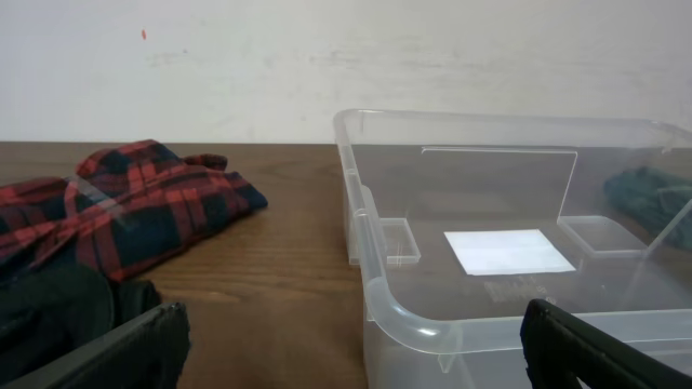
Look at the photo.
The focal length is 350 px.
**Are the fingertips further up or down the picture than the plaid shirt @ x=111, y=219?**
Down.

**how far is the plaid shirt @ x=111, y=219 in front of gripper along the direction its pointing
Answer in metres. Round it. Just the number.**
0.21

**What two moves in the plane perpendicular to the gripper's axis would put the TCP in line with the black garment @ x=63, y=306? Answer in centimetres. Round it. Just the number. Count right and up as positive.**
[-20, -10]

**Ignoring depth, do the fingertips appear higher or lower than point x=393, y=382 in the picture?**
Higher.

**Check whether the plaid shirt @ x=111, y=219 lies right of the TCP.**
Nope.

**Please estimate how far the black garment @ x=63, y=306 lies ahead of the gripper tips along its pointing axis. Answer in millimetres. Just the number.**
111

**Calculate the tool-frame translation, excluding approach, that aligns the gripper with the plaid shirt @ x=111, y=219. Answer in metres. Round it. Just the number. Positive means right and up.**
[-0.22, -0.09]

